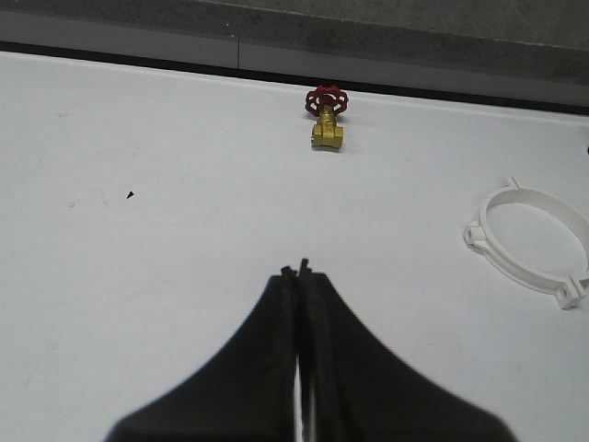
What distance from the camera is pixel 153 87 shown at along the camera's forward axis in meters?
0.563

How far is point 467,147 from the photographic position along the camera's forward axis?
55.9 cm

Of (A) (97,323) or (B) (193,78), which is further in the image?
(B) (193,78)

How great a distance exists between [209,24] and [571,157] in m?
0.480

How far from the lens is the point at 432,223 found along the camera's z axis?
1.520 feet

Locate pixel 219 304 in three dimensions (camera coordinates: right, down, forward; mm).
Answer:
(-62, 85, 369)

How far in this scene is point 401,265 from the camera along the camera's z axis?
420 millimetres

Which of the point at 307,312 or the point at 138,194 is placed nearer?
the point at 307,312

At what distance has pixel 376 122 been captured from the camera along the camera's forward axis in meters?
0.572

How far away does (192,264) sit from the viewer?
1.286 feet

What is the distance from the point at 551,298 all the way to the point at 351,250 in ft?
0.610

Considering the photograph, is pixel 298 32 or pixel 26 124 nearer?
pixel 26 124

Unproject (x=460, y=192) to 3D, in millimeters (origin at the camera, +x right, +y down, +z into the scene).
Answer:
(183, -8, 501)

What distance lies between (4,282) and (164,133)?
22.0 cm

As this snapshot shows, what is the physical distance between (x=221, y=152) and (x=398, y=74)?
26.9cm

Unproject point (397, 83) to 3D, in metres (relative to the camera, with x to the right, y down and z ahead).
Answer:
(0.138, -0.159, 0.614)

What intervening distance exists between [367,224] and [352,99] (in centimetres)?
21.7

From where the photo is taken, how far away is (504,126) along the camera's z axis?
1.969 ft

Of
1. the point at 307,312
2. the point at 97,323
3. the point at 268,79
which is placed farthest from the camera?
the point at 268,79

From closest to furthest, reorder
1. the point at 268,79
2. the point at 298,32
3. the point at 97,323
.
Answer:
the point at 97,323 → the point at 298,32 → the point at 268,79

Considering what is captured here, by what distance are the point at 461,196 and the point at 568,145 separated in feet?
0.673

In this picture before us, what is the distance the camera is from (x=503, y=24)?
0.588 m

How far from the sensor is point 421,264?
1.389 ft
